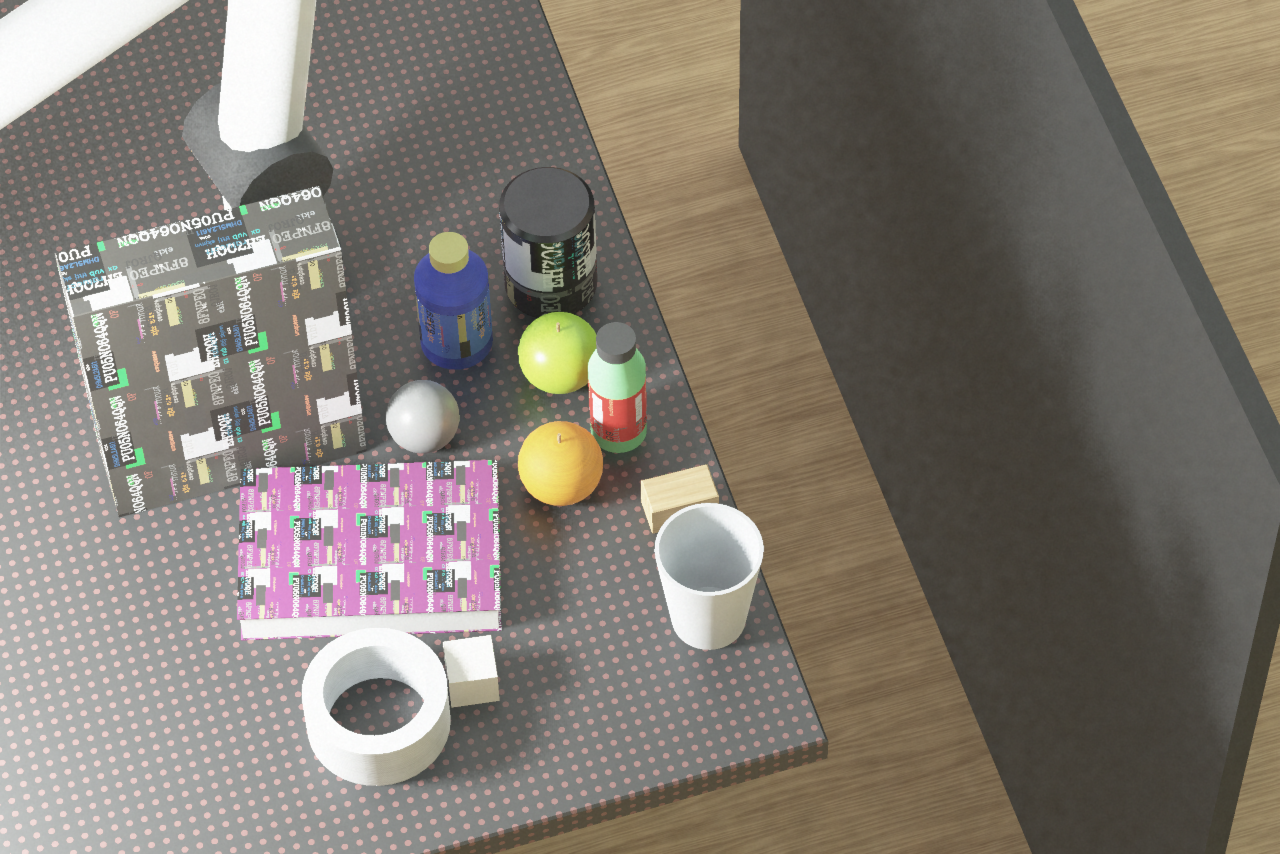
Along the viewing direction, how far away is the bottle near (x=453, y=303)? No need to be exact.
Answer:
about 10 feet
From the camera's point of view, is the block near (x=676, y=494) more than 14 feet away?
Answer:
no
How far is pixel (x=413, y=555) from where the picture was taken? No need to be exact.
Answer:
about 10 feet
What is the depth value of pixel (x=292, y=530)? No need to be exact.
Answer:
about 10 feet
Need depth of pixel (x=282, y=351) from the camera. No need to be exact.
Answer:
about 10 feet
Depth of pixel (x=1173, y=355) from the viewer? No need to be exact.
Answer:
about 10 feet
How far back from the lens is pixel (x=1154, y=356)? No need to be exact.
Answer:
about 10 feet
